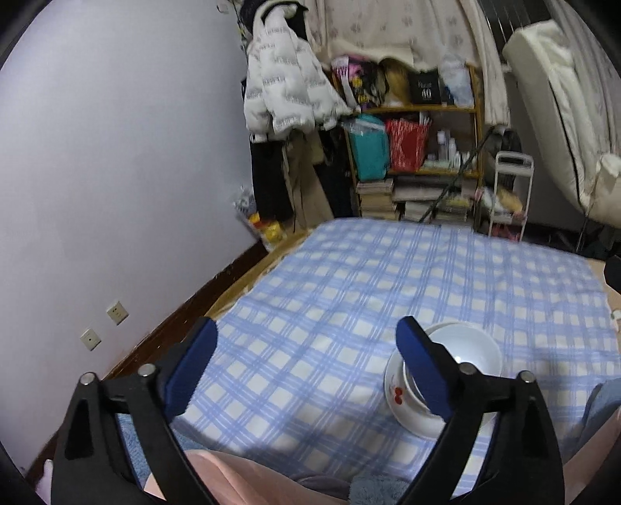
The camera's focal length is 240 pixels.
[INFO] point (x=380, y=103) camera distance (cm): 96
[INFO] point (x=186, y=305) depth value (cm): 113
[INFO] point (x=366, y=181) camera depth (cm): 117
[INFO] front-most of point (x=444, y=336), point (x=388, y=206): point (x=444, y=336)
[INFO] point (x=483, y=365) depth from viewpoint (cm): 20
